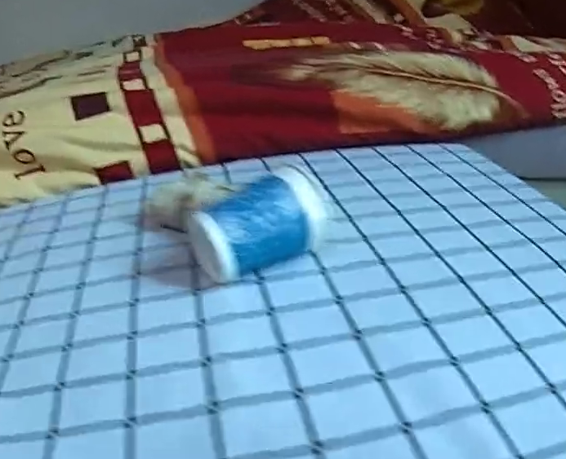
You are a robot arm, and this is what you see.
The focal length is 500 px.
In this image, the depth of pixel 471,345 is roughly 27.9 centimetres.
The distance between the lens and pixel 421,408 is 23.7 centimetres.
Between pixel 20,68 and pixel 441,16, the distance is 131.6 centimetres.
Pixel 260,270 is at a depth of 37.0 centimetres.
